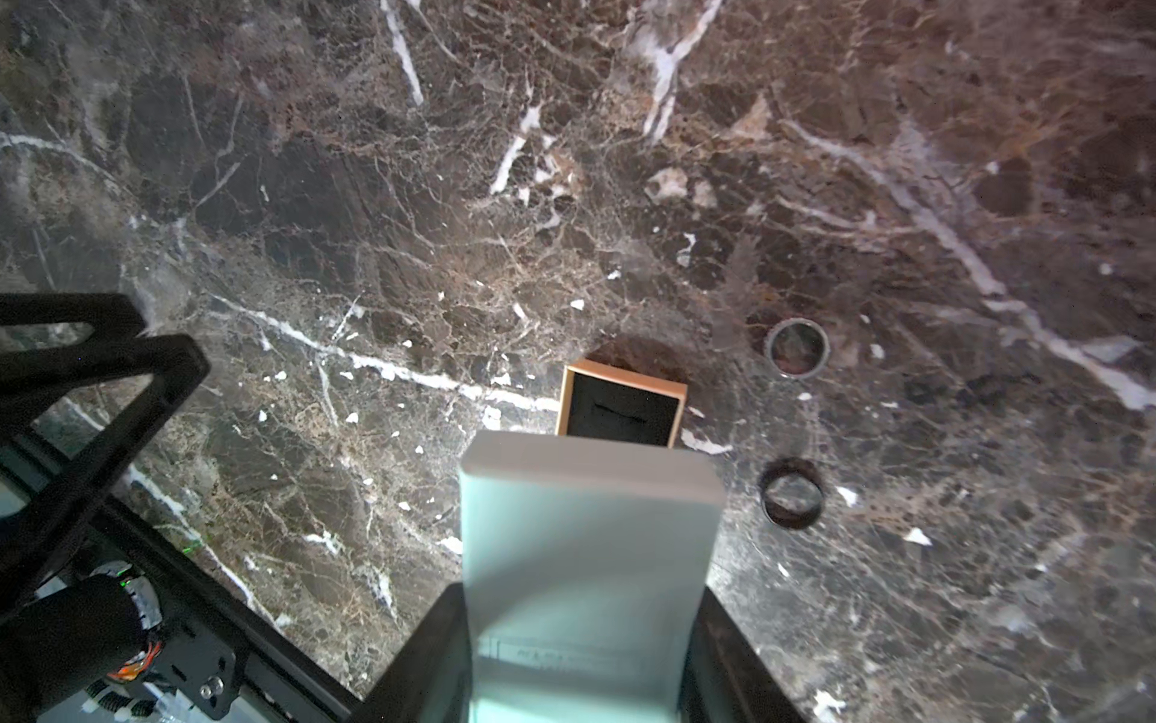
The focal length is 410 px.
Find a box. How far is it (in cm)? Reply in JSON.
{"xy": [620, 405], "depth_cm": 16.7}
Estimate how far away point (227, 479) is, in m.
0.269
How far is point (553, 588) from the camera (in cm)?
7.6
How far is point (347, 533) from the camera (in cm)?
24.4
